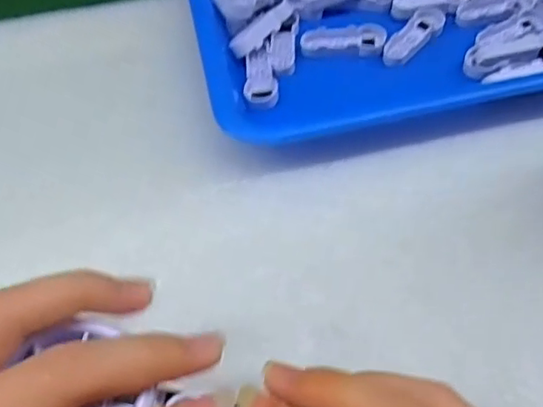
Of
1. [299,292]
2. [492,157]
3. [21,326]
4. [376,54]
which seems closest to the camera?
[21,326]

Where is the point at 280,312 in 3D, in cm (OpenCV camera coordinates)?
(0.4, 5.1, 27.3)

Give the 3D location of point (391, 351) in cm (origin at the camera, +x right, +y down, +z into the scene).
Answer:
(5.3, 6.5, 25.6)

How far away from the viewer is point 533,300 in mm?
267

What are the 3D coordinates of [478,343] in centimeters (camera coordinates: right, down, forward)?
(9.1, 6.2, 25.6)

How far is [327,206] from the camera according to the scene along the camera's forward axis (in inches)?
12.00

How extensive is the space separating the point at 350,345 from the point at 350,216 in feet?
0.229

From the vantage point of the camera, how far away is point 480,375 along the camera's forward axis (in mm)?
247

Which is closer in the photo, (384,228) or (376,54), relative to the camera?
(384,228)

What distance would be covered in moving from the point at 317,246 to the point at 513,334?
0.099 metres

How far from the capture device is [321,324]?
0.880 ft

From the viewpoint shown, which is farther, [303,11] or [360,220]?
[303,11]

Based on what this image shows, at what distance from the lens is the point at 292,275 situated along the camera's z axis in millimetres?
284

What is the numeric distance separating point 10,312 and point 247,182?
148 mm

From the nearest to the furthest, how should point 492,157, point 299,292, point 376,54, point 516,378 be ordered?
point 516,378 < point 299,292 < point 492,157 < point 376,54

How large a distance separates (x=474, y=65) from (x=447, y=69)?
0.015m

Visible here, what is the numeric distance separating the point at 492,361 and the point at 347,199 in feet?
0.347

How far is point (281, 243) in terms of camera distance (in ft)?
0.964

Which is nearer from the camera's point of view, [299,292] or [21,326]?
[21,326]

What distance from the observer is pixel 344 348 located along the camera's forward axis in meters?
0.260

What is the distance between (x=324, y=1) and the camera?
1.212 ft

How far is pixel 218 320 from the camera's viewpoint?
269 millimetres

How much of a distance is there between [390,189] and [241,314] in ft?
0.338
